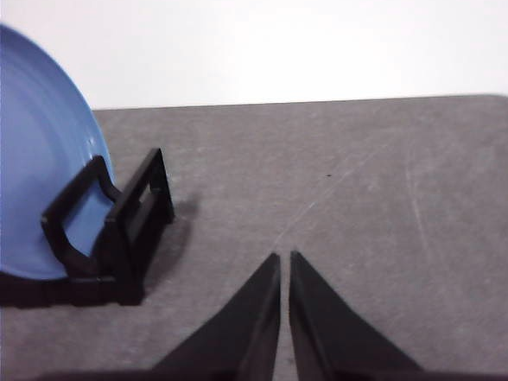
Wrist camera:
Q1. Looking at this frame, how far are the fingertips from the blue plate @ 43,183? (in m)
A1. The blue plate @ 43,183 lies roughly 0.29 m from the fingertips.

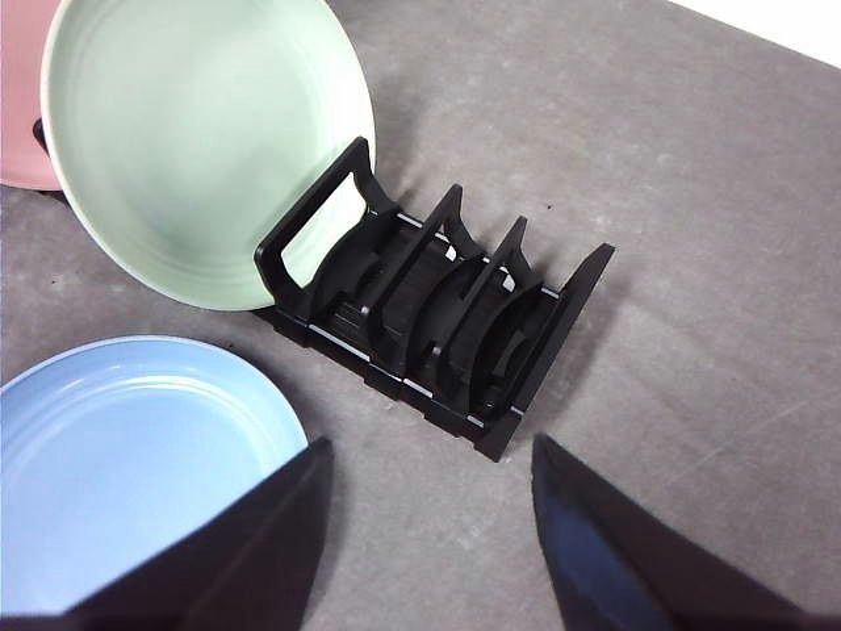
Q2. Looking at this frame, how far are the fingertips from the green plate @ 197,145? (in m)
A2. The green plate @ 197,145 lies roughly 0.28 m from the fingertips.

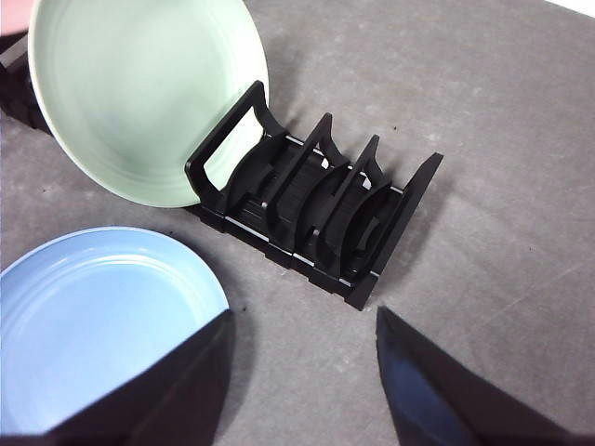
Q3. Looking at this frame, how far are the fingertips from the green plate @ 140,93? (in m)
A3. The green plate @ 140,93 lies roughly 0.28 m from the fingertips.

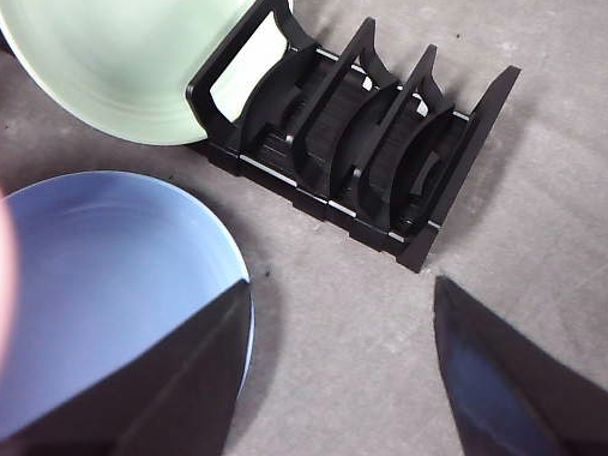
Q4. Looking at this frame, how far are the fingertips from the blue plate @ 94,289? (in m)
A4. The blue plate @ 94,289 lies roughly 0.26 m from the fingertips.

